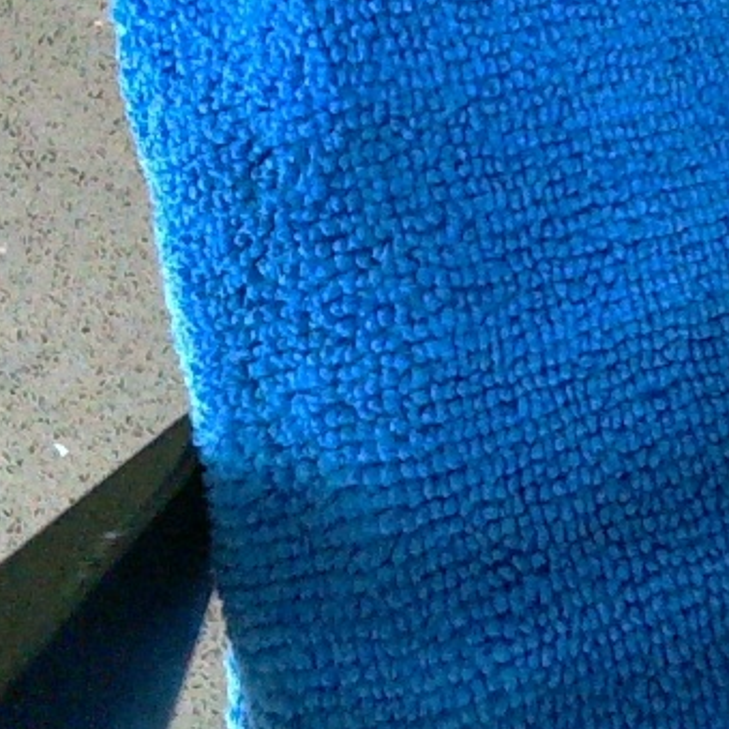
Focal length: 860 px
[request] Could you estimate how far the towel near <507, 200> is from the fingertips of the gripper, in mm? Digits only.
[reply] 32
